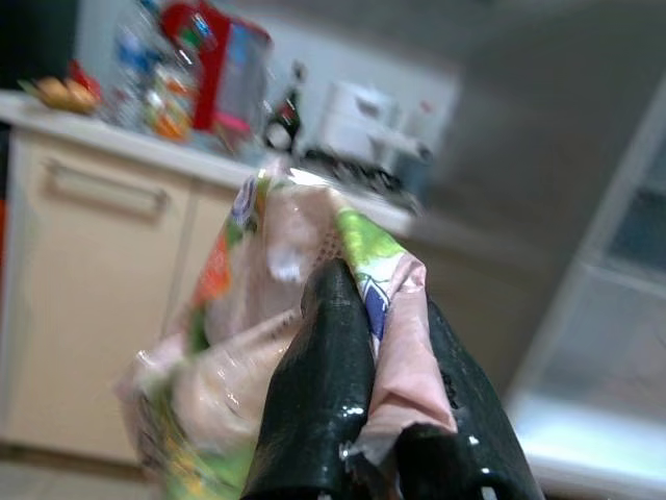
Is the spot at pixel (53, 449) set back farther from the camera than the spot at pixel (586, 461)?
yes
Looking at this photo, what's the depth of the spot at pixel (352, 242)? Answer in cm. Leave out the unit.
8
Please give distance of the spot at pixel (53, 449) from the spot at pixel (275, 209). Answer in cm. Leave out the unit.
99
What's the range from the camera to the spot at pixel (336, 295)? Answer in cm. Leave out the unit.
7
